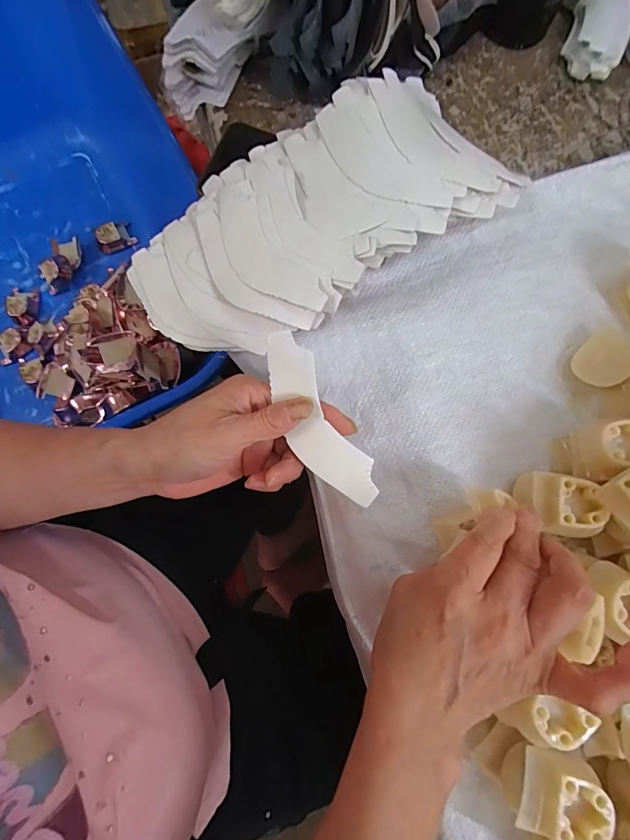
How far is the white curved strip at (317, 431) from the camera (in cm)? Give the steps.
Opposite edges: (269, 338), (365, 508)
Actual span ~ 12.0 cm
Apparent span = sqrt((365 - 269)**2 + (508 - 338)**2) = 195 px
Focal length ~ 410 px
Depth = focal length * actual span / apparent span = 410 * 12.0 / 195 = 25.2 cm
